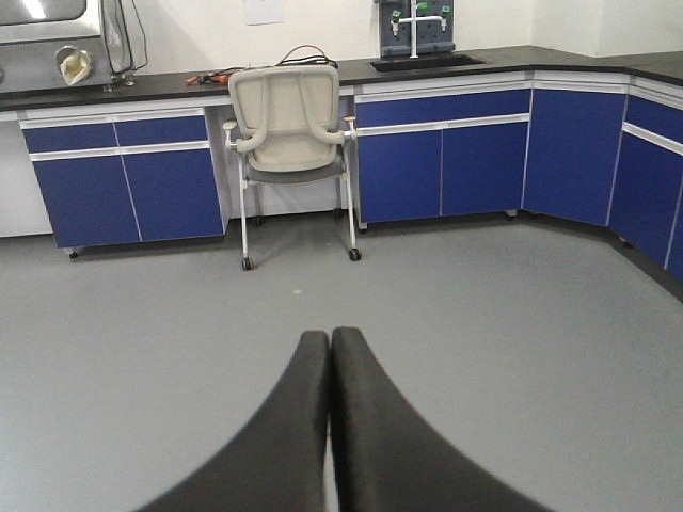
> How far does pixel x=596, y=252 sit from pixel x=353, y=20?
A) 1.7 m
B) 9.2 m
C) 5.2 m
D) 2.9 m
A)
> How far is it from pixel x=559, y=369 over to pixel x=320, y=24?
A) 2.1 m
B) 1.4 m
A)
> From this vantage point, how far off is pixel x=596, y=252?
A) 2.2 m
B) 3.7 m
C) 6.1 m
A)
